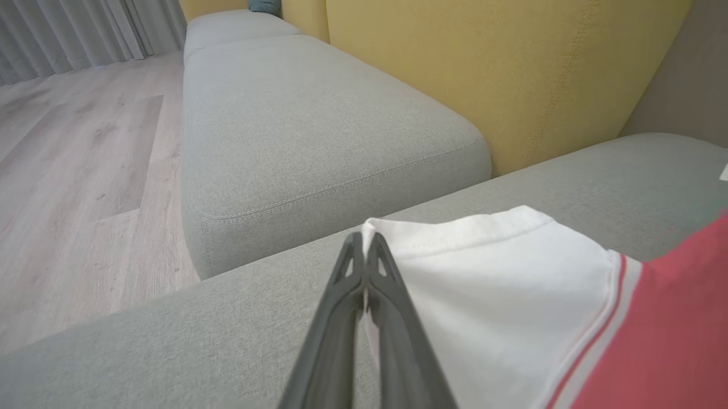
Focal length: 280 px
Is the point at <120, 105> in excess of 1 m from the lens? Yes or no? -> yes
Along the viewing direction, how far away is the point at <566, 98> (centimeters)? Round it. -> It's about 46 cm away.
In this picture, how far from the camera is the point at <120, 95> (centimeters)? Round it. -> Approximately 180 cm.
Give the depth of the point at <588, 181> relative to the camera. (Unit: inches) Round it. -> Estimated at 14 in.
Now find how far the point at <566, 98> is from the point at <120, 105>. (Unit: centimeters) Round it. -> roughly 226 cm
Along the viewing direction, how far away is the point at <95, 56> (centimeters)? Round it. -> Roughly 244 cm.
